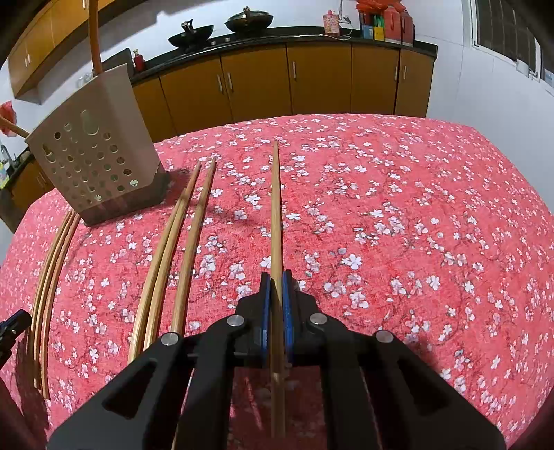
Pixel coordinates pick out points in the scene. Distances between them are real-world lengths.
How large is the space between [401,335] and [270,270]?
93 millimetres

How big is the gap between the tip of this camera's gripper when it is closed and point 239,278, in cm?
2.6

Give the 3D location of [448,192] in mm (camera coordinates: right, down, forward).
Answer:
(180, -34, 169)

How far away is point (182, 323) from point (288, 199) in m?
0.13

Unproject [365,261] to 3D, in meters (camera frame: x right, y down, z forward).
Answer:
(0.059, 0.024, 0.133)

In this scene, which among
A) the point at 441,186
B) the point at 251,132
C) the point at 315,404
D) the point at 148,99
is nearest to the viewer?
the point at 315,404

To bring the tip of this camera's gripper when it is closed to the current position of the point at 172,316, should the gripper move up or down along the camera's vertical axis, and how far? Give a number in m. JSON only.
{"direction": "down", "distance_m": 0.022}

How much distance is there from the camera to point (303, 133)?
25.9 cm

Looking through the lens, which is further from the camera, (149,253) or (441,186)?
(441,186)

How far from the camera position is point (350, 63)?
997 millimetres

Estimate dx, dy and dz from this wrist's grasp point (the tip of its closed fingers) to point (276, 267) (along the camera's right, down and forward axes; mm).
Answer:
(-1, -10, 3)

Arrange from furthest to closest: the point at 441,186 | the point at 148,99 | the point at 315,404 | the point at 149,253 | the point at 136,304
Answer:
the point at 148,99, the point at 441,186, the point at 149,253, the point at 136,304, the point at 315,404

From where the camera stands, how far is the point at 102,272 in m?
0.14

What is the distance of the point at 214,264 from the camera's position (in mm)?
143

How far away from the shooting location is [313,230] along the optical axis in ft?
0.51

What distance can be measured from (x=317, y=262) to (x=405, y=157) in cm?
18.3

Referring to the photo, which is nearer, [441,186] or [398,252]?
[398,252]

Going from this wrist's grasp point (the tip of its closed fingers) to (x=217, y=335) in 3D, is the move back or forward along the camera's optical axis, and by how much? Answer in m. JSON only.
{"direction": "back", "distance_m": 0.064}

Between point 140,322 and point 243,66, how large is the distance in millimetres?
1289

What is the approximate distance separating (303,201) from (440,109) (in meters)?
1.79

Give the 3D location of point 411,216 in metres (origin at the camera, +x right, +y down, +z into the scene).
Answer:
(0.113, -0.007, 0.154)

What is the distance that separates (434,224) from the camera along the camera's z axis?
0.14 m

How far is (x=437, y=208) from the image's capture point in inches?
6.16

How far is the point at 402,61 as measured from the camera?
954mm

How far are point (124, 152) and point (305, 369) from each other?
214 millimetres

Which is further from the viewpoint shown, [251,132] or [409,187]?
[251,132]

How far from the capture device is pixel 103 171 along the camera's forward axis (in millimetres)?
151
